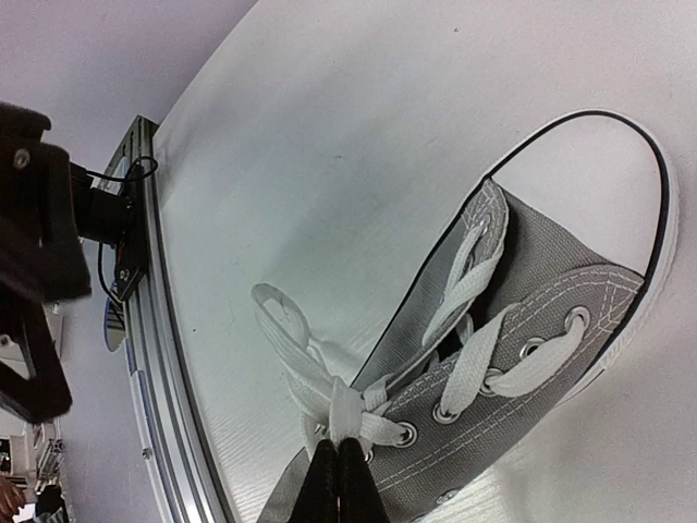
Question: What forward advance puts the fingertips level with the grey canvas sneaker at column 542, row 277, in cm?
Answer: 2.8

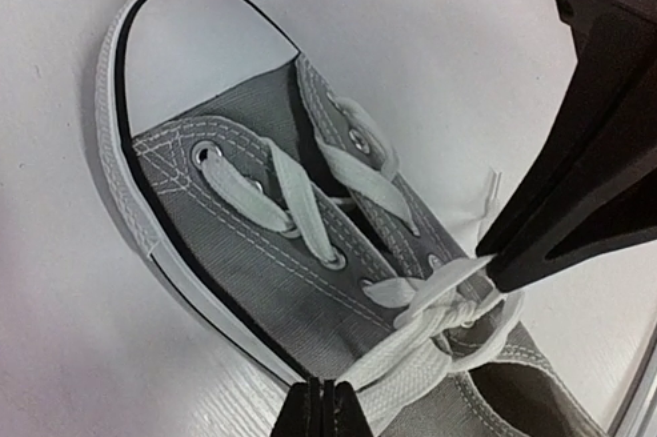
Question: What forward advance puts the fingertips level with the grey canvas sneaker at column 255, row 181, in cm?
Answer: 5.6

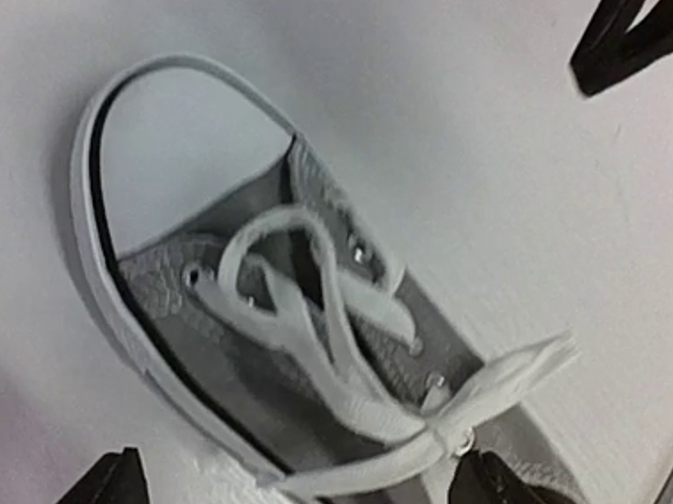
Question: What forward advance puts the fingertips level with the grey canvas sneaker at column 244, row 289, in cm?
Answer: 7.8

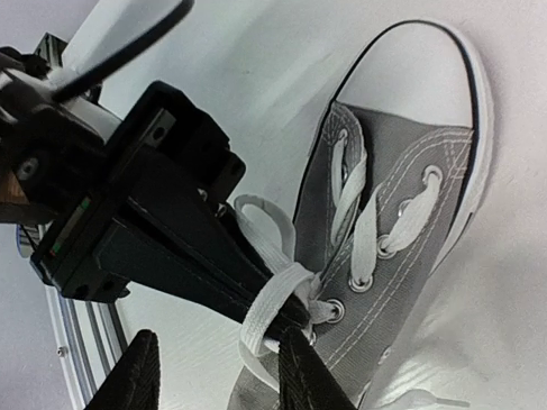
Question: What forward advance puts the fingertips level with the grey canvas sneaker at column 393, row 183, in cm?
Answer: 6.0

